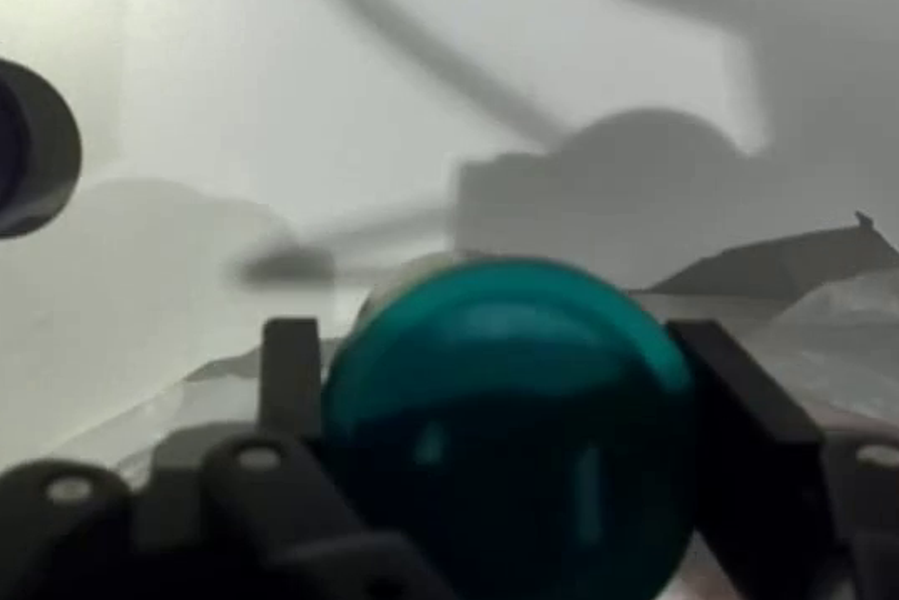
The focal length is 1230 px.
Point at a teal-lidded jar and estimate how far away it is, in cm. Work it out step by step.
Position in the image: (508, 378)
Endpoints: (379, 292), (673, 575)
Apparent size = sqrt((673 - 379)^2 + (575 - 292)^2) = 408 px
Physical size ≈ 5.1 cm
Depth = focal length * physical size / apparent size = 1230 * 5.1 / 408 = 15.4 cm
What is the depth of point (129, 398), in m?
0.330
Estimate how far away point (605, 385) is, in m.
0.152
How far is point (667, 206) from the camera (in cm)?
30.7
